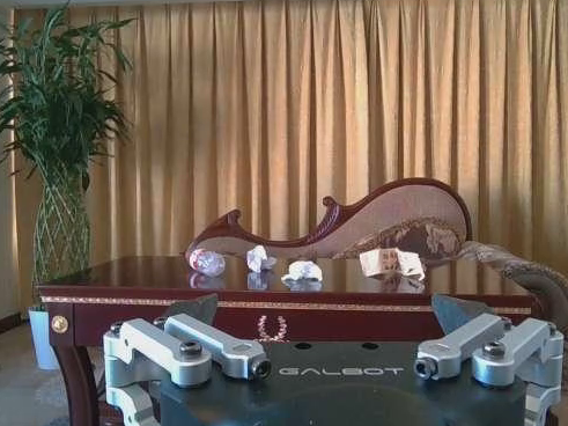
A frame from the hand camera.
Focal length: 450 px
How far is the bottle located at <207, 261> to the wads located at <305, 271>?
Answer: 0.26 m
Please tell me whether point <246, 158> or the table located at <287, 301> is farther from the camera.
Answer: Point <246, 158>
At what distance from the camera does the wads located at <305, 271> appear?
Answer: 1.18 m
